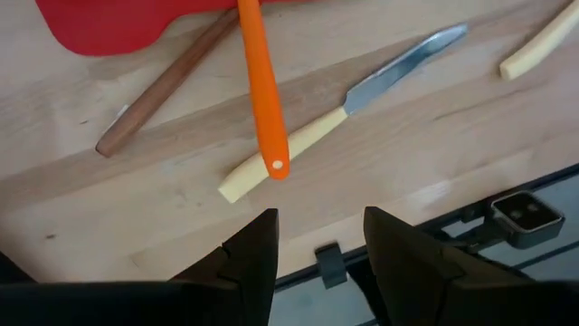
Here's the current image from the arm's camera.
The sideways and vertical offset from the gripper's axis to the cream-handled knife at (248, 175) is 4.2 centimetres to the left and 2.5 centimetres down.
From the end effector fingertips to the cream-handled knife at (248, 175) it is 11.5 centimetres.
